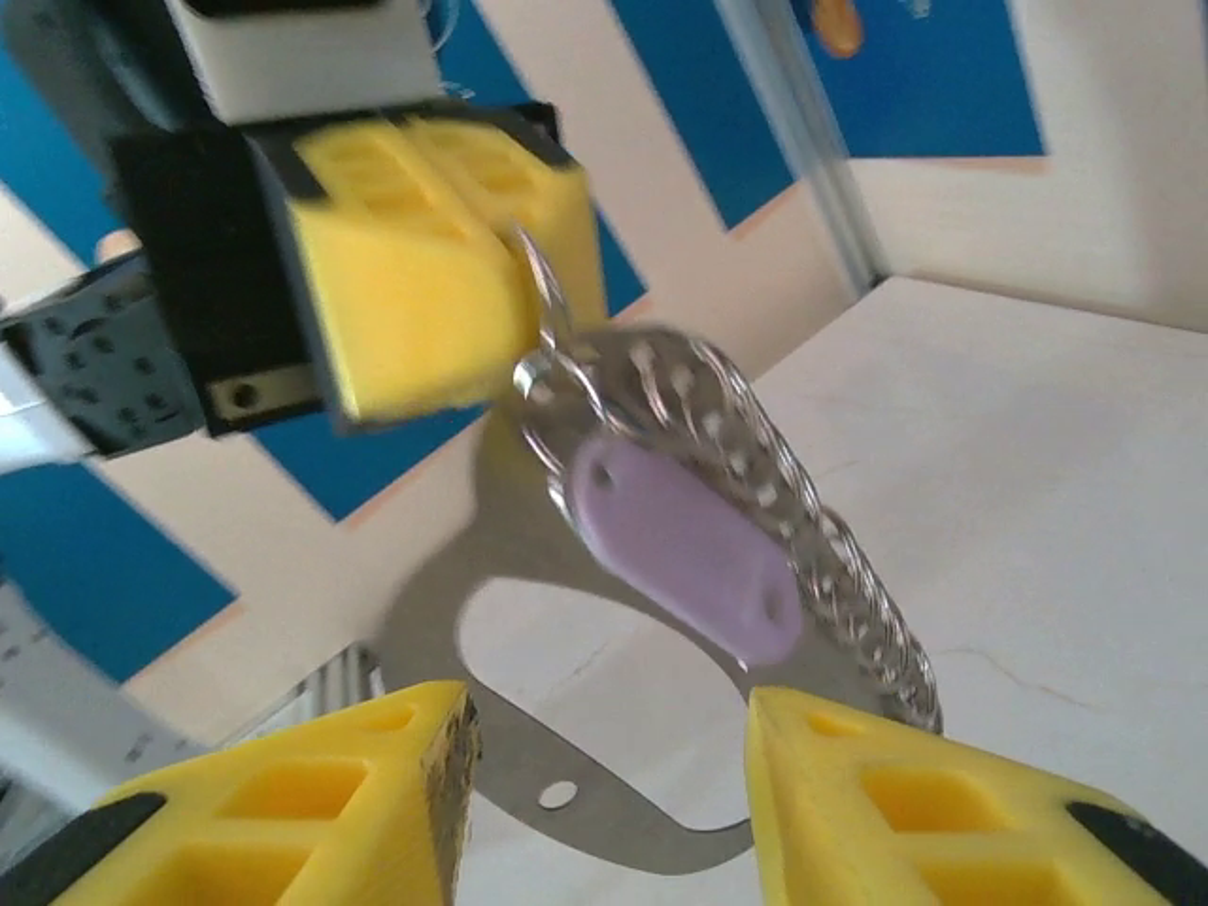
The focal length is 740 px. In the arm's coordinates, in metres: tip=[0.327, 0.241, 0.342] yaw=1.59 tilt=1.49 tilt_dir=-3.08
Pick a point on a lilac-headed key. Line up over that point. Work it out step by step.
Lilac-headed key: at (680, 538)
Going straight down, the gripper lands: below the image
Gap right in the image ≈ 0.012 m
Gap up in the image ≈ 0.026 m
Image right, in the arm's axes = (cos(yaw), sin(yaw)) = (cos(1.59), sin(1.59)) = (-0.019, 1.000)
Image up, in the arm's axes = (-sin(yaw), cos(yaw)) = (-1.000, -0.019)
Move = gap right × image right + gap up × image up = 0.012 × (-0.019, 1.000) + 0.026 × (-1.000, -0.019) = (-0.026, 0.012) m
New position = tip + move = (0.327, 0.241) + (-0.026, 0.012) = (0.301, 0.253) m
Length of the move = √((-0.026)² + 0.012²) = 0.029 m
Lined up before moving (within 0.02 m)? 0.029 ≥ 0.02, so no
